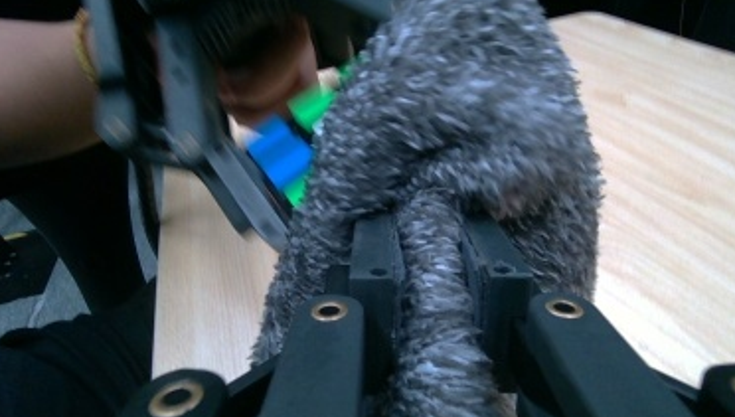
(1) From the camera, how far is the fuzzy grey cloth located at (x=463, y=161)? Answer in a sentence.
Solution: I'd estimate 88 mm.
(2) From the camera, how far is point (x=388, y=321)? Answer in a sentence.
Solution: I'd estimate 75 mm.
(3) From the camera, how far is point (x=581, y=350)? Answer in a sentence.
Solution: I'd estimate 59 mm.
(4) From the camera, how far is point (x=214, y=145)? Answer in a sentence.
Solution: I'd estimate 126 mm.
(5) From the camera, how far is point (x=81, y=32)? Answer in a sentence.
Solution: I'd estimate 243 mm.
